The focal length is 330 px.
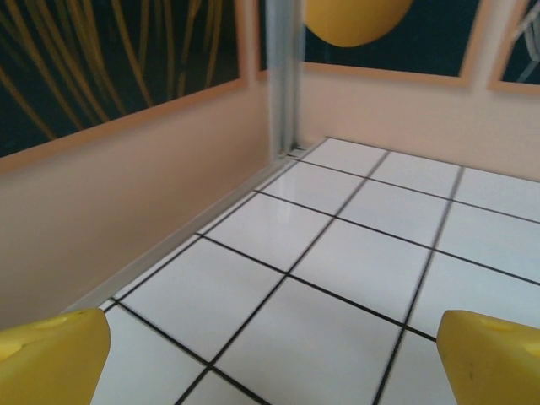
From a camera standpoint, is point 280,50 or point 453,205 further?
point 280,50

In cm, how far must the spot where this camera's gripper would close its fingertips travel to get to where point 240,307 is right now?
17.5

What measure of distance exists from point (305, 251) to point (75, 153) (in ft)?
0.723

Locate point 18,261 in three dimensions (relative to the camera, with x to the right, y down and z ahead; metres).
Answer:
(-0.196, 0.045, 0.259)

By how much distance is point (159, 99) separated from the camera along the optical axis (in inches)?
13.66

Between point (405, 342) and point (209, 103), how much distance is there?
330mm

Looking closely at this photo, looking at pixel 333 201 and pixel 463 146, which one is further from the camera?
pixel 463 146

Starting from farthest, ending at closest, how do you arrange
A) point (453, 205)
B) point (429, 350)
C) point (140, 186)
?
point (453, 205), point (140, 186), point (429, 350)

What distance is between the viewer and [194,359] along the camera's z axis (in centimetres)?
22.5

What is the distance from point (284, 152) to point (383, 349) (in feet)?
1.256

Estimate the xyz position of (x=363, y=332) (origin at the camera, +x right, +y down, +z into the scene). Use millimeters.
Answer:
(68, 92, 240)

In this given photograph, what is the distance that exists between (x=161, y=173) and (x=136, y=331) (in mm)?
177

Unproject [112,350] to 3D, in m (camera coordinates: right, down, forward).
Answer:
(-0.109, 0.102, 0.231)

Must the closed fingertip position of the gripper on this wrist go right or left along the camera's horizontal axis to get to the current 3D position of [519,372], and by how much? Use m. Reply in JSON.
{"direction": "right", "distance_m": 0.048}

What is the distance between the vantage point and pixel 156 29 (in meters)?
0.324

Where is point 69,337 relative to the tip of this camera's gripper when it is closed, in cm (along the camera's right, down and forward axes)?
(-4.8, -0.3, -1.7)

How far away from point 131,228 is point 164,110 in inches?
5.07

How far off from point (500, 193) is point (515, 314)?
193mm

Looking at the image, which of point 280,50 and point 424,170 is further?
point 280,50

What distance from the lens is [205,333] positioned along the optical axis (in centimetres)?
24.1

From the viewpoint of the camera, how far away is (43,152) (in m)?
0.263

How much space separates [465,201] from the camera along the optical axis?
379mm

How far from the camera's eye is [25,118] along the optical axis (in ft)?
0.818

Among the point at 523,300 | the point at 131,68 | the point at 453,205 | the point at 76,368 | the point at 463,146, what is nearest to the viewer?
the point at 76,368

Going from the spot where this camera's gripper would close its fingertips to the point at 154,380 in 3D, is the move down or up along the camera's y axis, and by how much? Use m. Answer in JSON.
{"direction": "down", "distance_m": 0.079}

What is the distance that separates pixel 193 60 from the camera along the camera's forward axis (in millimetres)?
374

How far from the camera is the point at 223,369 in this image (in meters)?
0.218
